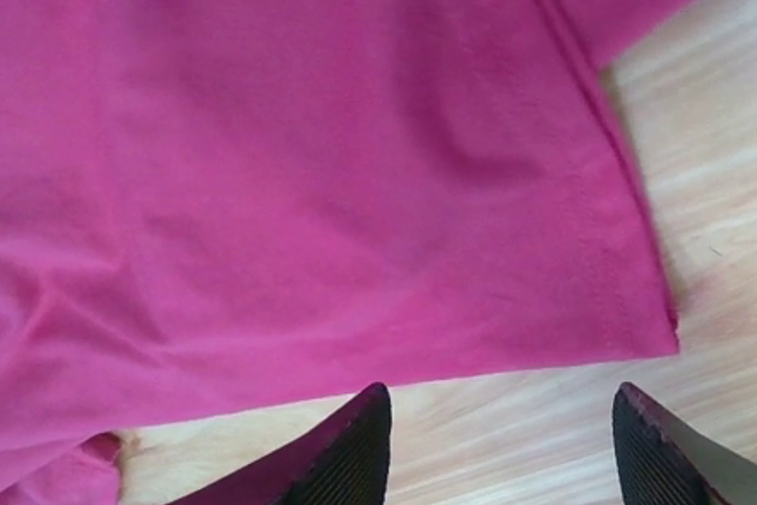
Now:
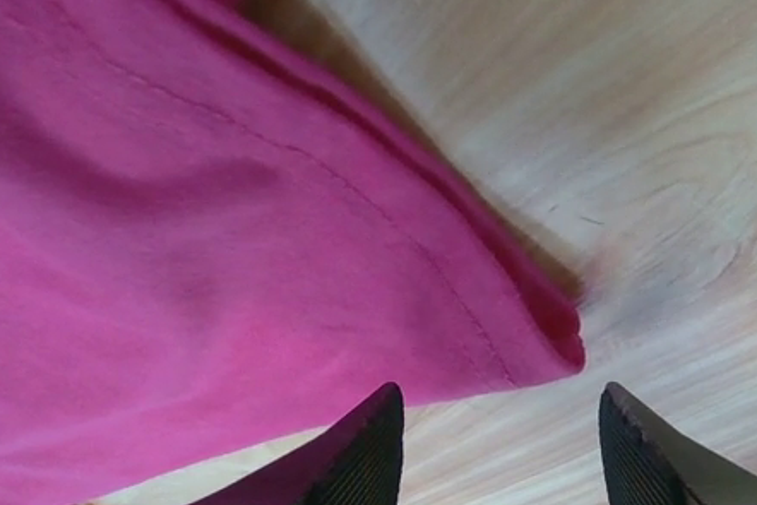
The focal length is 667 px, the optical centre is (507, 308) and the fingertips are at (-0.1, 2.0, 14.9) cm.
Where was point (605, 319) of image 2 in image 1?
[694, 324]
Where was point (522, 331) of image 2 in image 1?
[653, 315]
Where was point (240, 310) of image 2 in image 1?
[436, 269]
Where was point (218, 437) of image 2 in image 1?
[337, 378]
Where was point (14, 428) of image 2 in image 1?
[215, 327]
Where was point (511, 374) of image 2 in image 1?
[634, 345]
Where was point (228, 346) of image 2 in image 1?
[404, 297]
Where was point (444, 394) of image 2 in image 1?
[569, 359]
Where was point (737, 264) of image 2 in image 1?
out of view
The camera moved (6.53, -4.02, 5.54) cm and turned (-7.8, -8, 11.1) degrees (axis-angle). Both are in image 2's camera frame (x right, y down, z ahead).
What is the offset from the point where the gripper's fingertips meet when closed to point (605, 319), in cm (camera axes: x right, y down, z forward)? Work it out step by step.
Match in image 1: (694, 324)
Lens distortion: small
Corrected for the turn = (694, 324) rotated by (7.8, 8, -11.1) degrees = (792, 184)
Disparity in x = 792 − 605 = 187 px
Pixels from centre = 792 − 507 = 285 px
Depth = (focal length × move right − pixels from centre × move ahead) / disparity = (667 × 6.53 − 285 × 5.54) / 187 = (4355.51 − 1578.9) / 187 = 2776.61 / 187 = 14.8 cm
Right of the camera = (x − centre x) × depth / focal length = (605 − 507) × 14.8 / 667 = 2.2 cm
Down from the camera = (y − centre y) × depth / focal length = (319 − 308) × 14.8 / 667 = 0.2 cm
From the fingertips = (right, down, depth) − fingertips = (2.2, 0.2, 14.8) − (-0.1, 2.0, 14.9) = (2.3, -1.8, -0.1) cm
Between the fingers? maybe
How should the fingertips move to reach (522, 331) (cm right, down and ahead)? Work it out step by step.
Match in image 1: (653, 315)
Lens distortion: small
Corrected for the turn = (653, 315) rotated by (7.8, 8, -11.1) degrees = (746, 183)
Disparity in x = 746 − 522 = 224 px
Pixels from centre = 746 − 507 = 239 px
Depth = (focal length × move right − pixels from centre × move ahead) / disparity = (667 × 6.53 − 239 × 5.54) / 224 = (4355.51 − 1324.06) / 224 = 3031.45 / 224 = 13.5 cm
Right of the camera = (x − centre x) × depth / focal length = (522 − 507) × 13.5 / 667 = 0.3 cm
Down from the camera = (y − centre y) × depth / focal length = (331 − 308) × 13.5 / 667 = 0.5 cm
From the fingertips = (right, down, depth) − fingertips = (0.3, 0.5, 13.5) − (-0.1, 2.0, 14.9) = (0.4, -1.5, -1.4) cm
Between the fingers? no
